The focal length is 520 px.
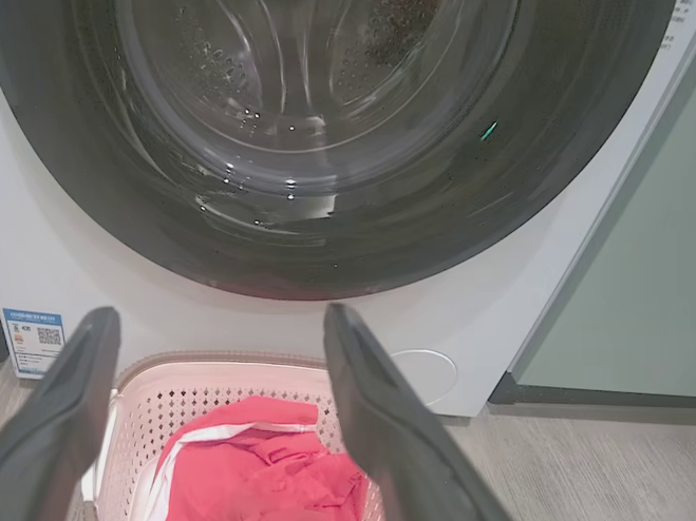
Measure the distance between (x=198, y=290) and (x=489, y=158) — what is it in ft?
1.022

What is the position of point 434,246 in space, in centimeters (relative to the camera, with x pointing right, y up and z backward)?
(7.6, 1.2, -50.0)

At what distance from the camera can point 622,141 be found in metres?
0.516

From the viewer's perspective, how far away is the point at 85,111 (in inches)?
15.72

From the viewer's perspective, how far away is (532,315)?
2.077 ft

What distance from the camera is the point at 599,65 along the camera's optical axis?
43.7cm

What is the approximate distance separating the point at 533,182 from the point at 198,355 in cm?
36.2

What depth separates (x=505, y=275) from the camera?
0.592m

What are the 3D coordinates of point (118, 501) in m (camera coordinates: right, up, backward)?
(-0.216, -0.232, -0.449)

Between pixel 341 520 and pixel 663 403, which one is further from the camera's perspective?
pixel 663 403

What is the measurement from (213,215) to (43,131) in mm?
162

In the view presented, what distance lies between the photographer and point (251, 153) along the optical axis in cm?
50.2

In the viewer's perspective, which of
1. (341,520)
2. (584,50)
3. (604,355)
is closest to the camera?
(584,50)

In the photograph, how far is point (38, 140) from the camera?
0.401 metres

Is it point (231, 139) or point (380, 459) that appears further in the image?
point (231, 139)

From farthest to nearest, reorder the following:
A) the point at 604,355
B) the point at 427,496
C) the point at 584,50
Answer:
the point at 604,355
the point at 584,50
the point at 427,496

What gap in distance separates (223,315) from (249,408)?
0.359 ft

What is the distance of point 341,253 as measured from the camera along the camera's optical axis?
497 mm

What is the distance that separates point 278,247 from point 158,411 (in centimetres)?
23.6

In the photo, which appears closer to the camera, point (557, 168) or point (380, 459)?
point (380, 459)

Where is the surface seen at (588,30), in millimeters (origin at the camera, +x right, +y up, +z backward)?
(172, 168, -426)

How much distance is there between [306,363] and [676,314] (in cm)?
44.0

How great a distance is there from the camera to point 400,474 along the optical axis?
7.2 cm
